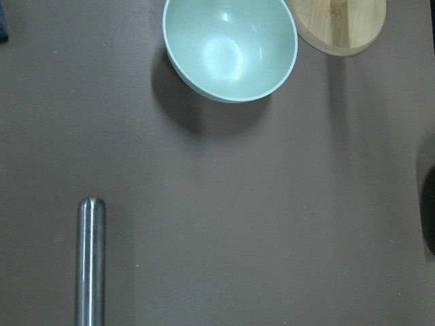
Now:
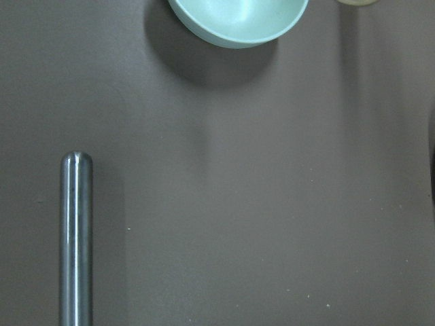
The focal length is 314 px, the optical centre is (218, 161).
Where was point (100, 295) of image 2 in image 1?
out of view
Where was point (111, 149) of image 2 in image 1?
[122, 193]
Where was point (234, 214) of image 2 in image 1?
[233, 251]
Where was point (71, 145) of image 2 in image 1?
[87, 190]
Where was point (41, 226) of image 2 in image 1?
[58, 264]
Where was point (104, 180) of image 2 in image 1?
[115, 222]
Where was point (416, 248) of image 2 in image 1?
[408, 280]
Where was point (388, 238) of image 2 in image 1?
[380, 270]
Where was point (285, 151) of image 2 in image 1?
[279, 190]
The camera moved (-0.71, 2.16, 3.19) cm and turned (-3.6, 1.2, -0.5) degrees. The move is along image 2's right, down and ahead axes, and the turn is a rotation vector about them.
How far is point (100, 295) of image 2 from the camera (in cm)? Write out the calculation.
In image 1: out of view, so can't triangulate
Depth by eye: about 26.4 cm
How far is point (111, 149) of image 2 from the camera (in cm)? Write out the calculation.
In image 1: (122, 193)
Lens distortion: small
With the camera's turn undone = (122, 193) rotated by (3.6, -1.2, 0.5) degrees = (115, 172)
Parallax in y = 172 - 149 = 23 px
Pixels from centre = 172 - 161 = 11 px
Depth = (focal length * move down - pixels from centre * move ahead) / parallax = (314 * 2.16 - 11 * 3.19) / 23 = (678.24 - 35.09) / 23 = 643.15 / 23 = 28.0 cm
